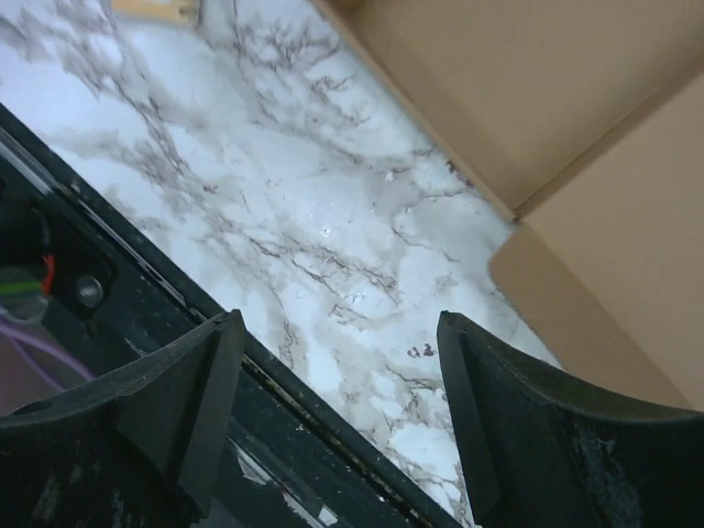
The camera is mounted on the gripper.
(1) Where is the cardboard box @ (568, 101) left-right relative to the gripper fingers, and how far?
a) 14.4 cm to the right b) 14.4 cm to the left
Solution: a
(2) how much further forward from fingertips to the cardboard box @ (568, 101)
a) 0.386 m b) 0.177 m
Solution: b
